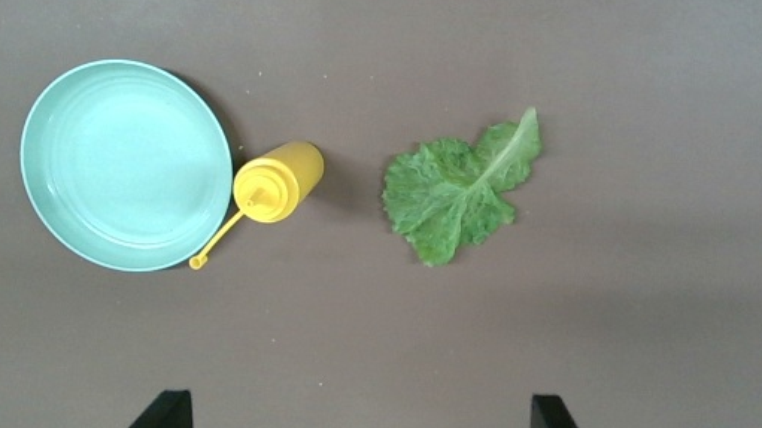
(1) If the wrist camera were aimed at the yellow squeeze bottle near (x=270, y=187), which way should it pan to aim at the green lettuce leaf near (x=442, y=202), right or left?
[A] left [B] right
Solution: B
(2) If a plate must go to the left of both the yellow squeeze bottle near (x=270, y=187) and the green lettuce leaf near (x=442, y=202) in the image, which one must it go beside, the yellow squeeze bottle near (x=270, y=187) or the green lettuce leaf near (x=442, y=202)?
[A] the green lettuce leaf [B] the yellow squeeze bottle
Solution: B
